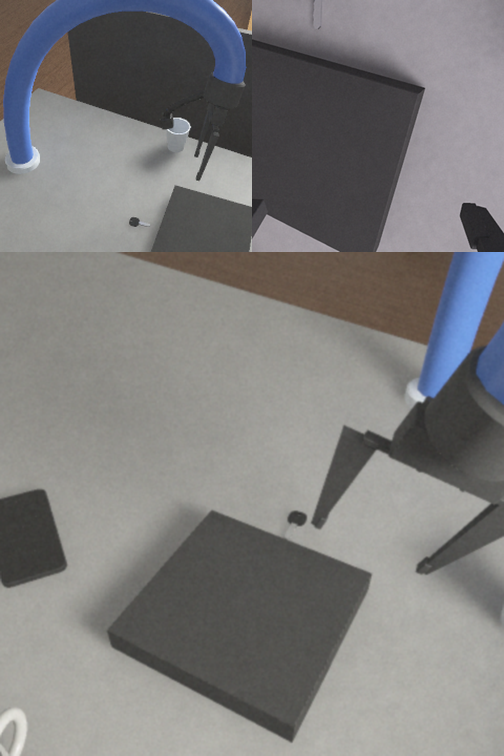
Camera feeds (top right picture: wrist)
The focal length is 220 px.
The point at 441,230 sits 9.0 inches from the camera.
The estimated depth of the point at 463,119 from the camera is 7.4 inches.
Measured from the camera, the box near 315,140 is 8.3 inches away.
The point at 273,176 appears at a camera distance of 9.7 inches.
